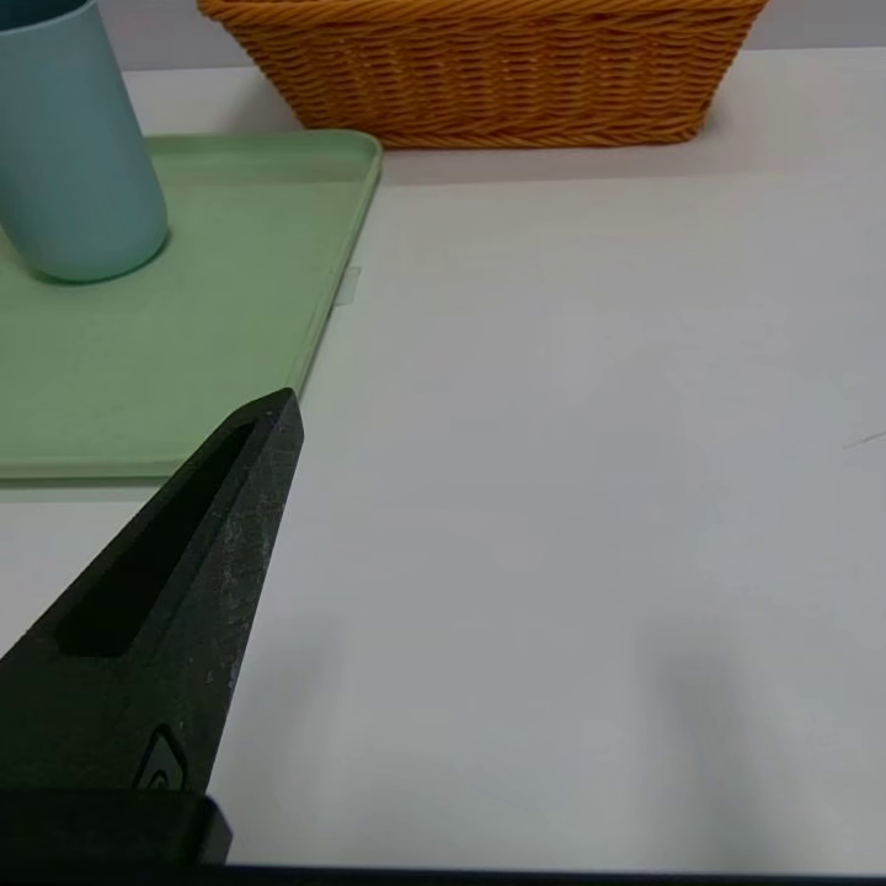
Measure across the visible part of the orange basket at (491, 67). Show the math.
Real span ~ 24.3 cm
Edge pixels: (263, 75), (725, 75)
Apparent span = 725 - 263 = 462 px
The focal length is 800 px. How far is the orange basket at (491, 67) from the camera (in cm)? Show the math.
Distance = focal length * real span / apparent span = 800 * 24.3 / 462 = 42.1 cm
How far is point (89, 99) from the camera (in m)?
0.313
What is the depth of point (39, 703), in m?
0.067
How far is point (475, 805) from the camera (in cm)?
18.7
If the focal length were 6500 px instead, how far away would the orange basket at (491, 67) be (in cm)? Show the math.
Distance = focal length * real span / apparent span = 6500 * 24.3 / 462 = 341.9 cm
